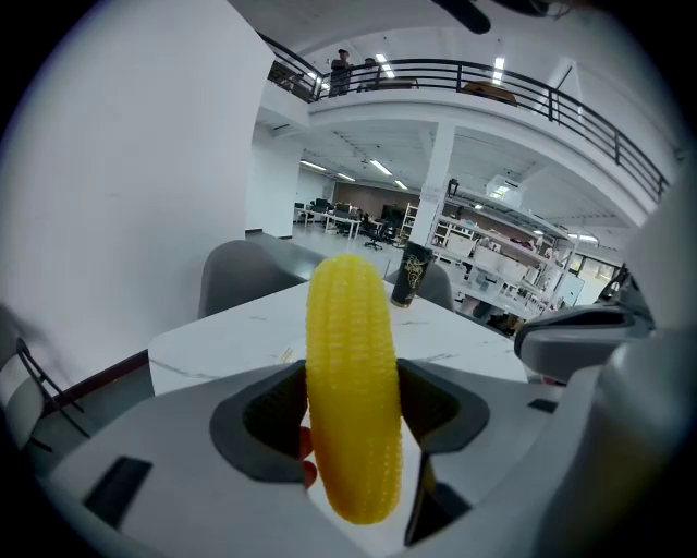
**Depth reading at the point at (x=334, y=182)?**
Its depth is about 5.15 m.

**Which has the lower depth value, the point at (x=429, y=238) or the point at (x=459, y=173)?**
Looks like the point at (x=429, y=238).

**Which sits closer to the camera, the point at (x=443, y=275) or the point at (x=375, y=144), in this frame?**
It's the point at (x=443, y=275).

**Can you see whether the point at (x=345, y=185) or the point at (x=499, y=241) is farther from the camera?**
It's the point at (x=345, y=185).

